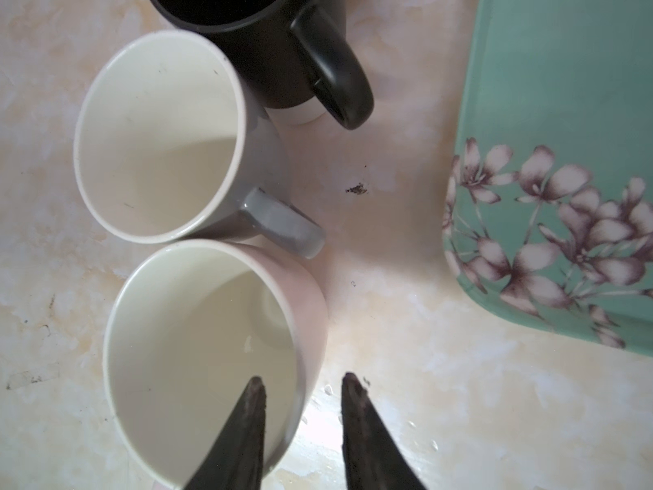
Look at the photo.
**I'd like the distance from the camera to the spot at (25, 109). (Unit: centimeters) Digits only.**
24.8

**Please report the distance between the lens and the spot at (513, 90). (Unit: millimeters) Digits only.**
170

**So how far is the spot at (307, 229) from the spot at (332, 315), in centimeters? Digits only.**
9.5

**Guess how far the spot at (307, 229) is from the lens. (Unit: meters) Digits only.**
0.107

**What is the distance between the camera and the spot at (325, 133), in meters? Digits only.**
0.193

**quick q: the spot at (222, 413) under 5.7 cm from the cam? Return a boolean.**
false

